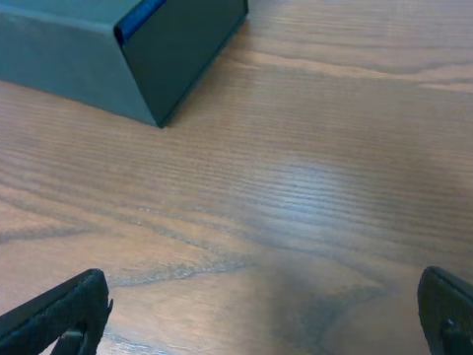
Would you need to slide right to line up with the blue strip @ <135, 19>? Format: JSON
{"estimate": false}
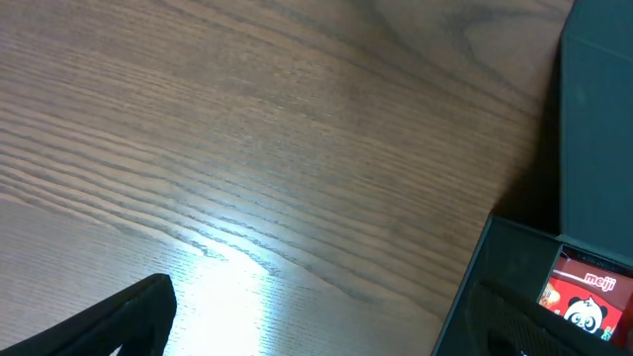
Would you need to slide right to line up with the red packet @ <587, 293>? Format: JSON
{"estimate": true}
